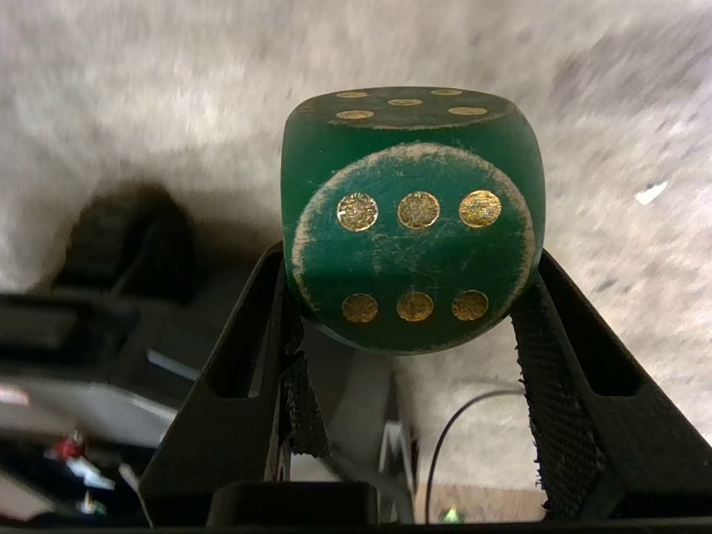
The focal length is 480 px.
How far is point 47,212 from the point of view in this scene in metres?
0.552

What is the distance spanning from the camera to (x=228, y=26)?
35.1 cm

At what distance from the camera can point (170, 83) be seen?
0.396 metres

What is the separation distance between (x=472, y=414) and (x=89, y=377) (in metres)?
0.513

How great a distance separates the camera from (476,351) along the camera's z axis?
1.899 ft

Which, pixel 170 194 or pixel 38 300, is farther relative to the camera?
pixel 170 194

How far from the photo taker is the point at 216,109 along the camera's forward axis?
40.7 cm

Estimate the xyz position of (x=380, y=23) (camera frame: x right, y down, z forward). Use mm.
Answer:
(17, -168, 329)

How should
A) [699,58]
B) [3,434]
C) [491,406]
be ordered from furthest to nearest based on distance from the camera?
[491,406], [3,434], [699,58]

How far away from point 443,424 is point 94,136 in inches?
22.96

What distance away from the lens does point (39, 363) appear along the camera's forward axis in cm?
34.3

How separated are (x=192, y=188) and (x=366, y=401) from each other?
0.903ft

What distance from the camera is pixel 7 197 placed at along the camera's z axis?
54.5 cm

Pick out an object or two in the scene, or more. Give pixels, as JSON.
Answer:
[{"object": "green die", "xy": [412, 222]}]

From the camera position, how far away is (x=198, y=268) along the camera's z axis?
0.550 metres

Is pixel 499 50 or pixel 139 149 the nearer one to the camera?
pixel 499 50

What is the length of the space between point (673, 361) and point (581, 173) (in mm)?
295

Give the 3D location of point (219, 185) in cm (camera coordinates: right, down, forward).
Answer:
(-13.4, -8.0, 47.1)
